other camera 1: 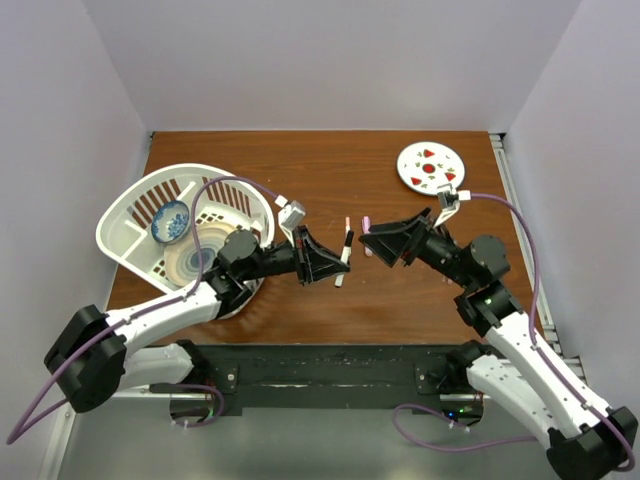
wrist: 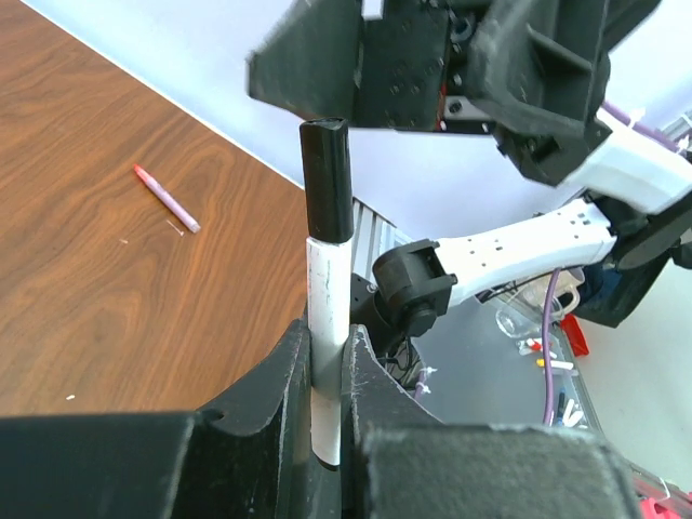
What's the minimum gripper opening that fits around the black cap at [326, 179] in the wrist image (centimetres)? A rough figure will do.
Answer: 1 cm.
